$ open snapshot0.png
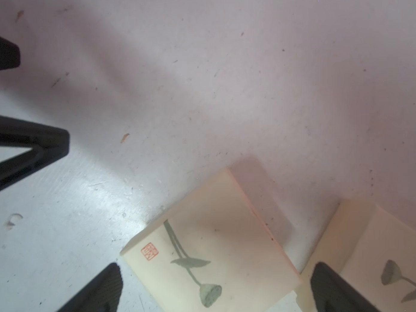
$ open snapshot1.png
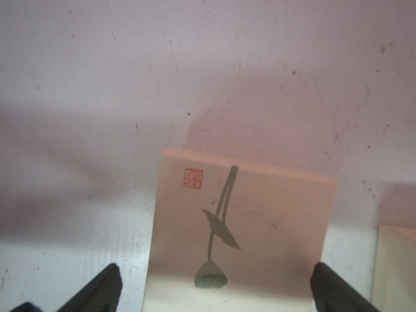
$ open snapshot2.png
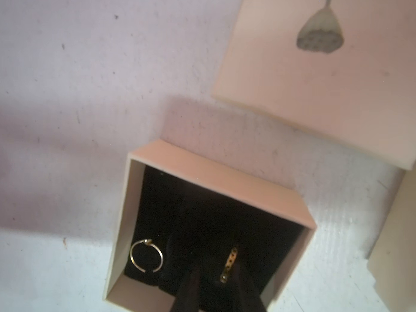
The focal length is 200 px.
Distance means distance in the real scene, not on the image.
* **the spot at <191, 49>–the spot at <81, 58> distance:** 0.06 m
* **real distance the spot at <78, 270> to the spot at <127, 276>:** 0.06 m
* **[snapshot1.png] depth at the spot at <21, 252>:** 0.15 m
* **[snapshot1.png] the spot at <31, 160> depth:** 0.15 m
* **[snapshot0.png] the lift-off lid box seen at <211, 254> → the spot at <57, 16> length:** 0.21 m
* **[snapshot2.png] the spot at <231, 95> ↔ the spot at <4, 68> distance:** 0.14 m
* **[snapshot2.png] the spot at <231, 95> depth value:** 0.09 m
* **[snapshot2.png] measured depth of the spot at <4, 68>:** 0.13 m
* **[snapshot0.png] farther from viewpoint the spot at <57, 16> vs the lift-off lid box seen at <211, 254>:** the spot at <57, 16>
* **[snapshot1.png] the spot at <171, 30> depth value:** 0.13 m
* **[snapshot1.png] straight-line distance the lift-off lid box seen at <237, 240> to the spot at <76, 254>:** 0.13 m
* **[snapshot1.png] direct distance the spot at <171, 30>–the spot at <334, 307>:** 0.16 m
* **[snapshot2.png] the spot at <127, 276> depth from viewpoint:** 0.13 m
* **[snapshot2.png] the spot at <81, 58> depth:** 0.12 m
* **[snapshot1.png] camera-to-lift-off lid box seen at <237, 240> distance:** 0.10 m
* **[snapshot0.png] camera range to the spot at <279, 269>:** 0.13 m
